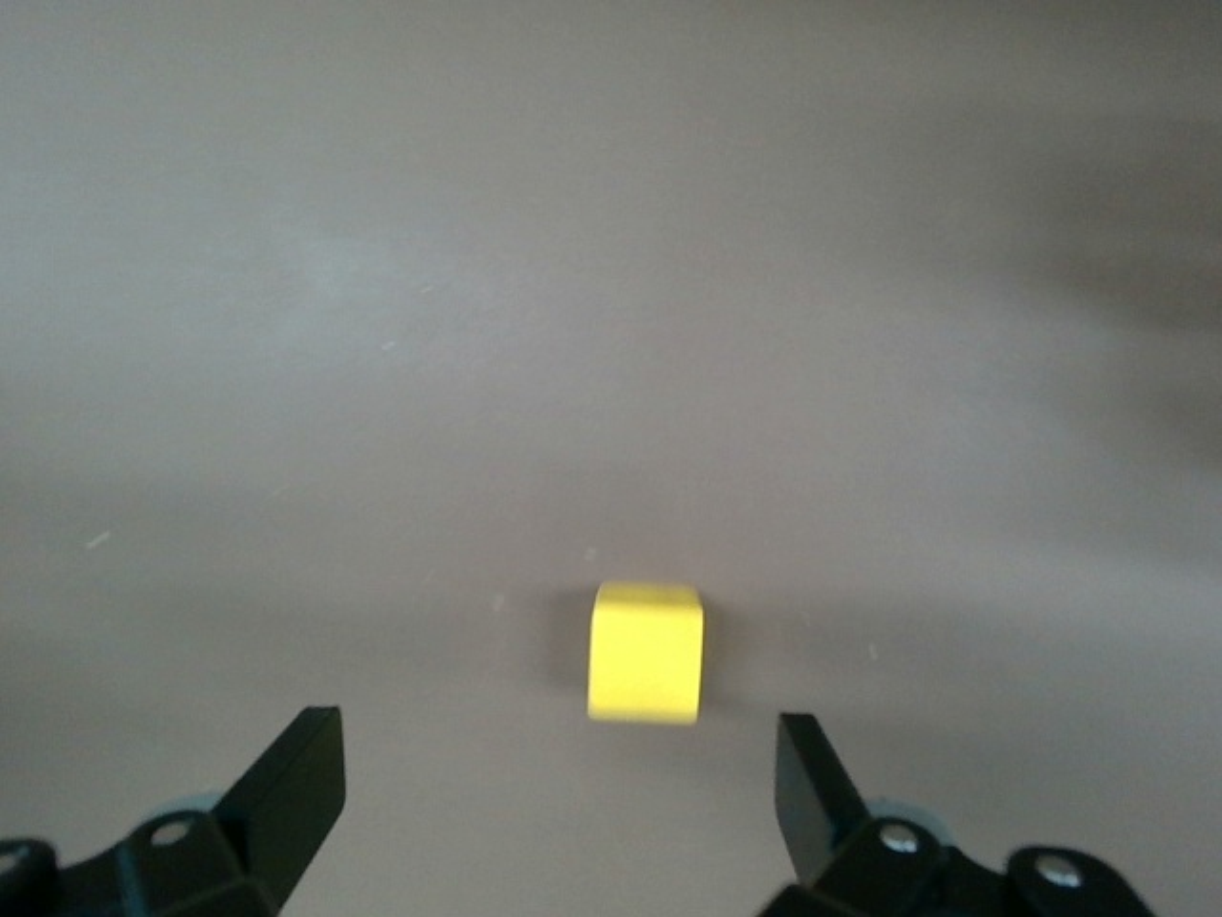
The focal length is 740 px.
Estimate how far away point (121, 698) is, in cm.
39.9
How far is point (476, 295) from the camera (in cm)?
37.8
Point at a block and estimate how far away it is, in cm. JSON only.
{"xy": [646, 625], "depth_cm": 32.8}
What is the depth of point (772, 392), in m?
0.371
